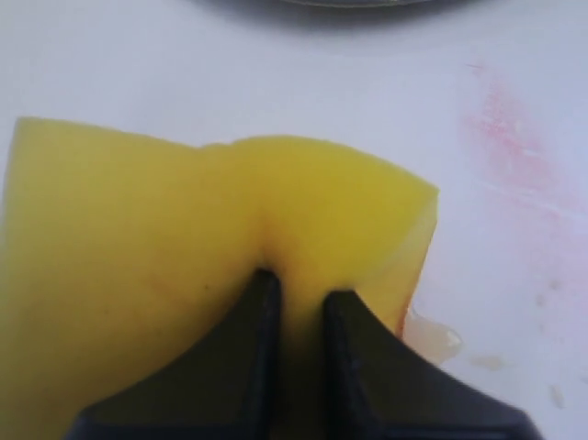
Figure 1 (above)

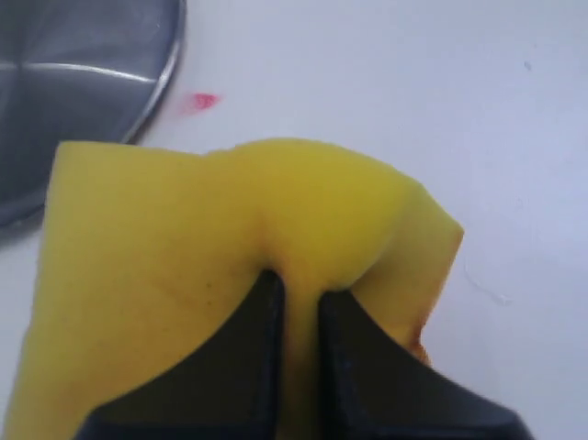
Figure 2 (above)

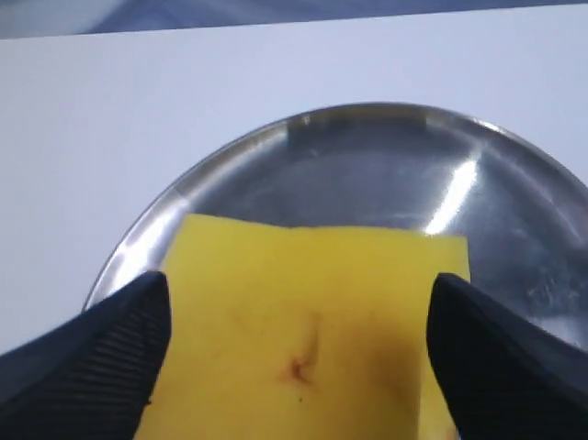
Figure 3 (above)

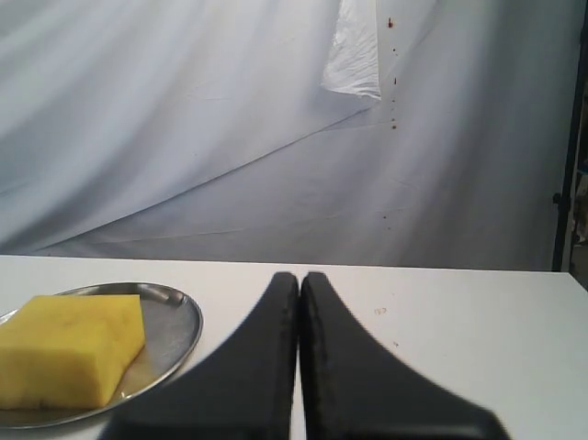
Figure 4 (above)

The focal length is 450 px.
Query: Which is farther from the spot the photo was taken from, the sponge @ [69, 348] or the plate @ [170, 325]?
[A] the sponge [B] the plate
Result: [B]
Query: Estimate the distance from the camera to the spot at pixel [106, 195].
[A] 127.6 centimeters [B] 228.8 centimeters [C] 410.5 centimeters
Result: [A]
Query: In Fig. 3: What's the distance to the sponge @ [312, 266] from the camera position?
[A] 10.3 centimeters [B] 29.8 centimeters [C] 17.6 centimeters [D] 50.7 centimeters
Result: [C]
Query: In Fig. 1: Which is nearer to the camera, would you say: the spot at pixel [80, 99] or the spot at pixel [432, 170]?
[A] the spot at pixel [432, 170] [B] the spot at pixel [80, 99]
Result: [A]
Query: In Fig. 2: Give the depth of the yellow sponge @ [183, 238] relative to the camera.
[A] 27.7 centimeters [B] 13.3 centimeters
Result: [B]
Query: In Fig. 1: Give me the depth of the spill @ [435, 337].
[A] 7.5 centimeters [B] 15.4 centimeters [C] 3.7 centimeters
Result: [B]
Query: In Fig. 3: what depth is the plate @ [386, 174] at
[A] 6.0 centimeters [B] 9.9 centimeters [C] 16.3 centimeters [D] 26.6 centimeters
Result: [D]
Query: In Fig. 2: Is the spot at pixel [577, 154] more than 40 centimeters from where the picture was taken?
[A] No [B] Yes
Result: [A]
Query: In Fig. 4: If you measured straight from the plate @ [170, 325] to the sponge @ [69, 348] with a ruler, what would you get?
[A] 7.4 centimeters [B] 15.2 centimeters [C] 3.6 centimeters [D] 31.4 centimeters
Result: [B]
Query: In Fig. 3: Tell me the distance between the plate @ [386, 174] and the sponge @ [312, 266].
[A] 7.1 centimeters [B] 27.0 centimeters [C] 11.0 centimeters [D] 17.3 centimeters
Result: [C]
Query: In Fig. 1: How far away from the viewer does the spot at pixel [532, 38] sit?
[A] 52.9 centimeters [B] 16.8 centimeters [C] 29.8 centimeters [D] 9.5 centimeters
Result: [B]
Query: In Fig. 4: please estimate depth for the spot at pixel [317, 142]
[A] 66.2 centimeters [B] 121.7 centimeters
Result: [B]
